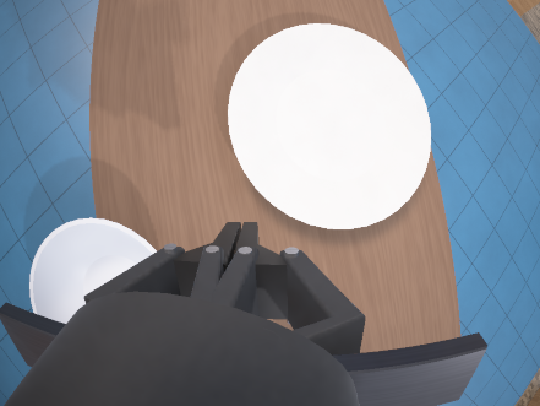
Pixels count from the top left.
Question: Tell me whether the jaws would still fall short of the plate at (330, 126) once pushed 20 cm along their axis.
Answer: No

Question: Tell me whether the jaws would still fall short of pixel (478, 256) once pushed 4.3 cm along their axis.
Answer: Yes

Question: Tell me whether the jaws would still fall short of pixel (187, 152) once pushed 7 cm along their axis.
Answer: Yes

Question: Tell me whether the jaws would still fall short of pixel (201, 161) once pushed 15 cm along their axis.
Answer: No

